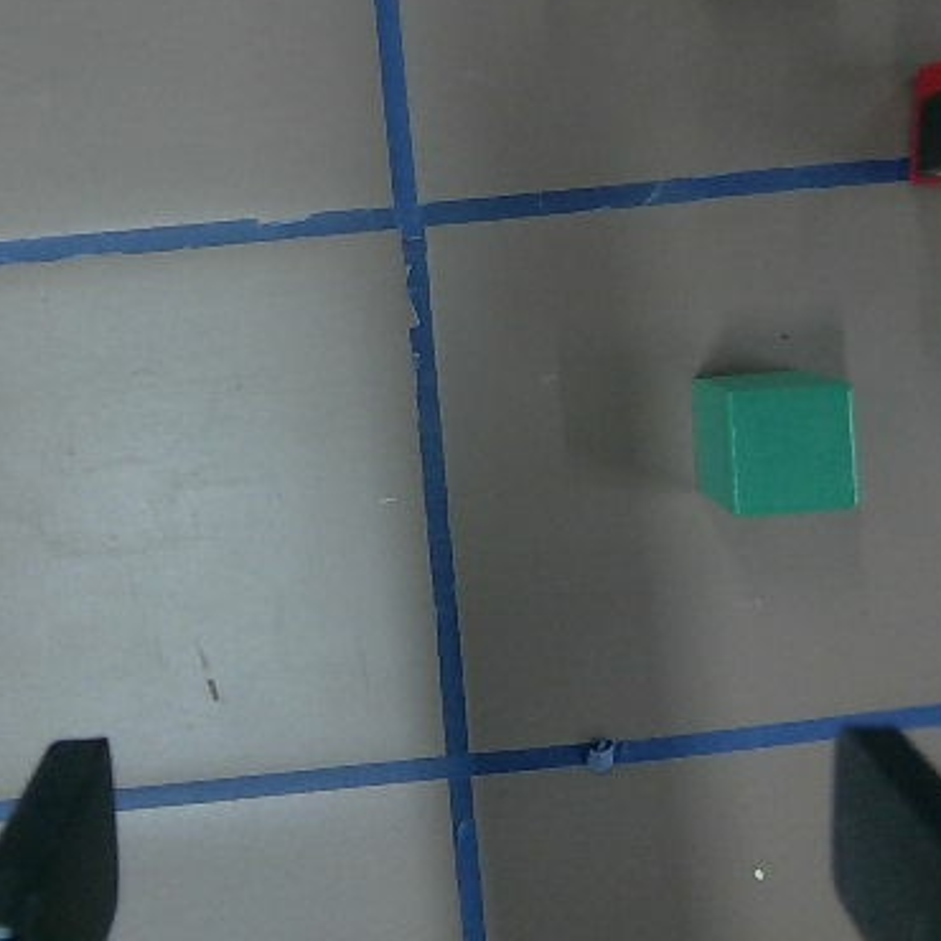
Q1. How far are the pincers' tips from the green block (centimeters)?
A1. The fingertips are 32.3 centimeters from the green block.

